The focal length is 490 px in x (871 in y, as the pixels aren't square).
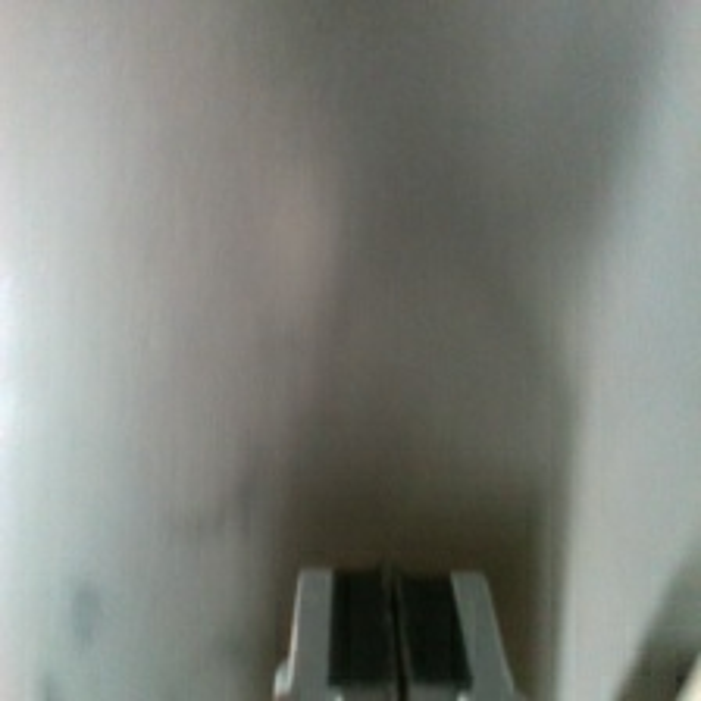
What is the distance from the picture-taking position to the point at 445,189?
0.095 metres

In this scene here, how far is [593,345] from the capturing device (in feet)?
0.353

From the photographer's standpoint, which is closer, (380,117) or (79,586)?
(380,117)

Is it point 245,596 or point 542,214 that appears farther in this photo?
point 245,596

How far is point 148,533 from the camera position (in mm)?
121

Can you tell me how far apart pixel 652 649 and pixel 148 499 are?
13.6 cm

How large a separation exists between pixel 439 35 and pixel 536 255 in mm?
33

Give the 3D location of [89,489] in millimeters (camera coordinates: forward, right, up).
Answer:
(116, -62, -19)

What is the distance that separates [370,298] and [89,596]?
0.086 meters

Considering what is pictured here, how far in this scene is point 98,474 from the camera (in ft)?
0.377

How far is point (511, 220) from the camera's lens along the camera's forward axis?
98 mm

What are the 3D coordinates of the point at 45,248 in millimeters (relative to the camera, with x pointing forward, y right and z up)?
(98, -61, 11)

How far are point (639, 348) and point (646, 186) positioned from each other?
0.86 inches

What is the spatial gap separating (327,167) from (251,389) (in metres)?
0.034

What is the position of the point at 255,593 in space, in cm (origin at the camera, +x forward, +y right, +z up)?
(12.8, -2.6, -3.6)

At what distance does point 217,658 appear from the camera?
0.443 feet

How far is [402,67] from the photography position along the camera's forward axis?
0.088 m

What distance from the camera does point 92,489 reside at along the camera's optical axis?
0.116 metres

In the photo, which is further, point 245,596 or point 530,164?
point 245,596

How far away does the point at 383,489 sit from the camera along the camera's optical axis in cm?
11.9
